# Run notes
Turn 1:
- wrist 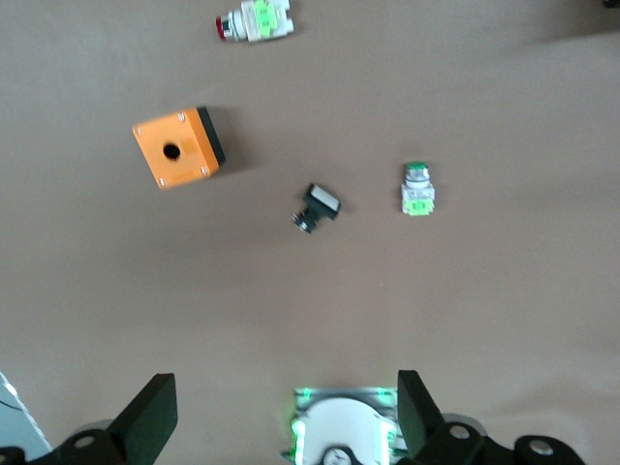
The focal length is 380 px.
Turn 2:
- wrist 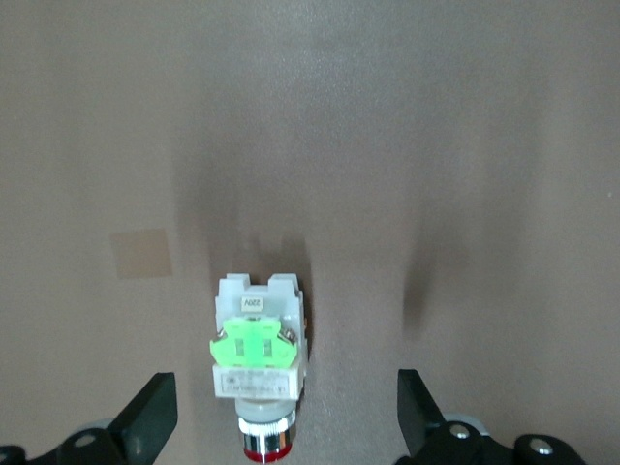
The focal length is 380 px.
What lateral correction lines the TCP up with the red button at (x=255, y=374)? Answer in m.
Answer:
left: 0.013 m
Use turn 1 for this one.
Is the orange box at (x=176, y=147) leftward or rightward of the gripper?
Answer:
left
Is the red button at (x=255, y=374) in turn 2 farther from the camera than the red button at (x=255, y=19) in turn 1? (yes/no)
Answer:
no
